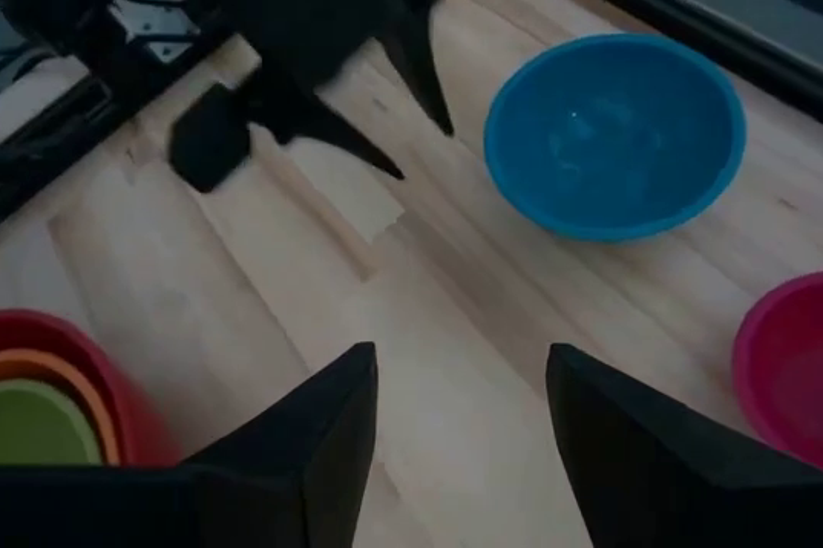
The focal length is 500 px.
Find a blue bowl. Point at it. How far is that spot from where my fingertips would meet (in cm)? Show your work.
Where the fingertips would meet: at (461, 359), depth ≈ 10.9 cm
Blue bowl: at (615, 127), depth ≈ 35.6 cm
Forward = object depth − fingertip depth = 35.6 − 10.9 = 24.7 cm
Right of the fingertips ≈ 13.5 cm
Down from the fingertips ≈ -12.5 cm
Distance = √(forward² + right² + down²) = √(24.7² + 13.5² + (-12.5)²) = 30.8 cm
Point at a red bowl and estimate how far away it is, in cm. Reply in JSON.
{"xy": [816, 351], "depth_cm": 28.7}
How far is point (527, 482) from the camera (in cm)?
30.9
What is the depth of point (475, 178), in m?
0.396
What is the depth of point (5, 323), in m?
0.323
